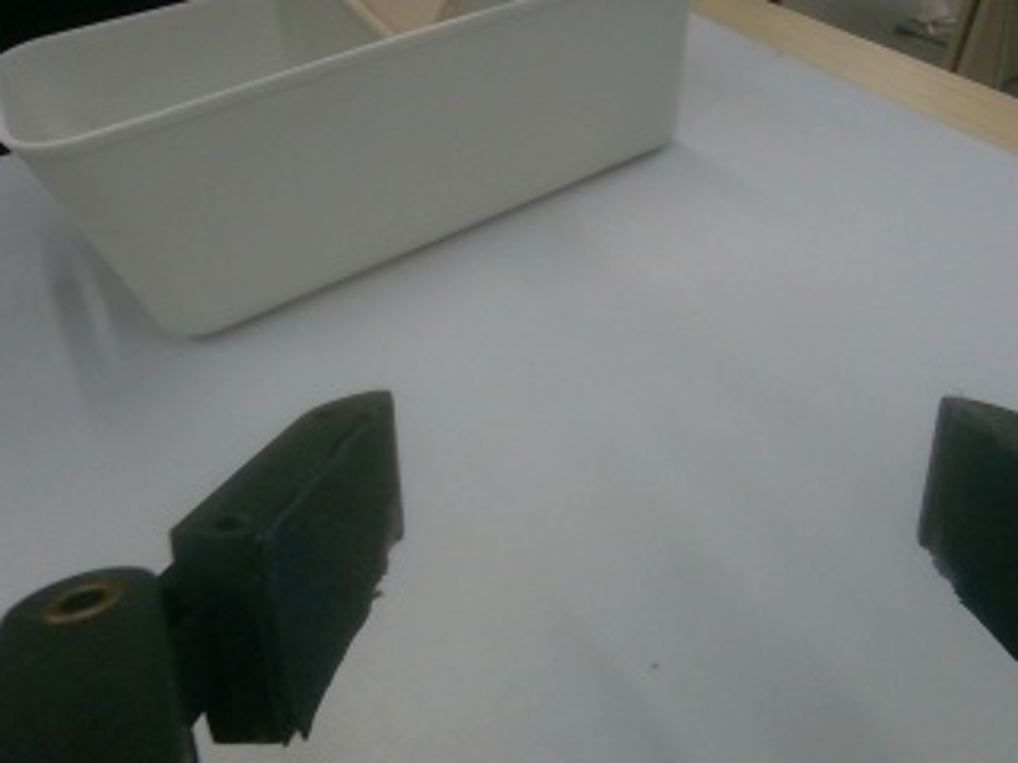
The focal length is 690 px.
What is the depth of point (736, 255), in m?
0.303
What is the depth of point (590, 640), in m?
0.196
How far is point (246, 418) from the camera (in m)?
0.257
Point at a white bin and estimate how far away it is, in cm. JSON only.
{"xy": [262, 147], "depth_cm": 24.7}
